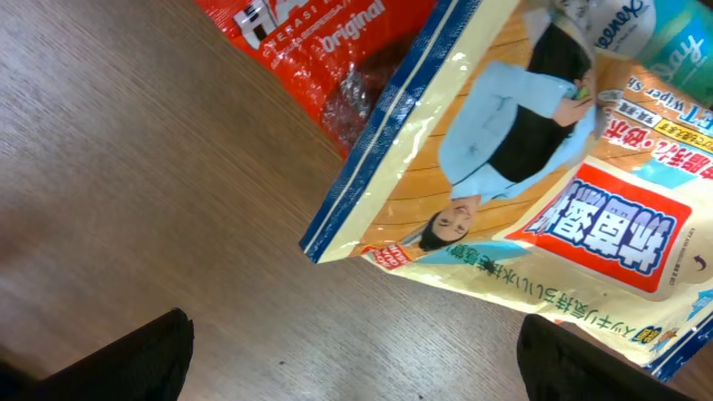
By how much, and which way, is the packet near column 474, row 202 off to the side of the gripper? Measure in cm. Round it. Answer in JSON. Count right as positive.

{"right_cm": 4}

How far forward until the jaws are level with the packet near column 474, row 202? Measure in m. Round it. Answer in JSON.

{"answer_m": 0.05}

